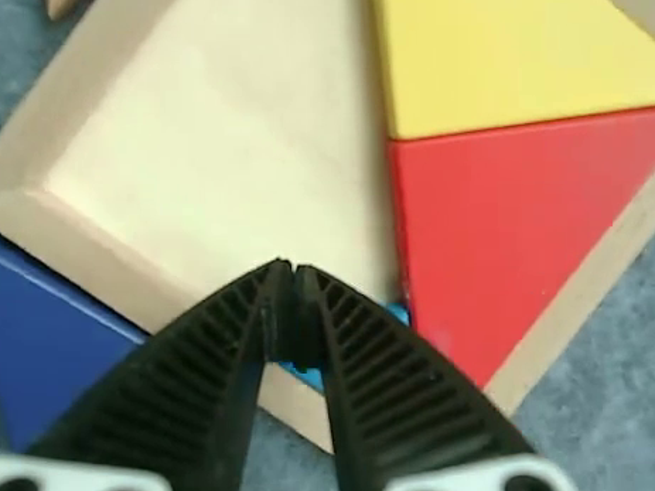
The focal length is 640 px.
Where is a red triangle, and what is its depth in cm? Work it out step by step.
Position in the image: (518, 215)
Opposite edges: (452, 134), (593, 246)
Span in pixels = sqrt((593 - 452)**2 + (246 - 134)**2) = 180 px
Real span ~ 4.0 cm
Depth = focal length * real span / span in pixels = 640 * 4.0 / 180 = 14.2 cm
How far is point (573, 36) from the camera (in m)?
0.13
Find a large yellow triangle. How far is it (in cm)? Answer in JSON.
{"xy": [504, 3], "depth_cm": 12.8}
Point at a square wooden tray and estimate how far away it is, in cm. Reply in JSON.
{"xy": [7, 195], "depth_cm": 12.4}
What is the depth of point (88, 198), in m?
0.13
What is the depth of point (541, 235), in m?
0.14
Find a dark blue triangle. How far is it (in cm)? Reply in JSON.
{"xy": [21, 316], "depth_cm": 12.7}
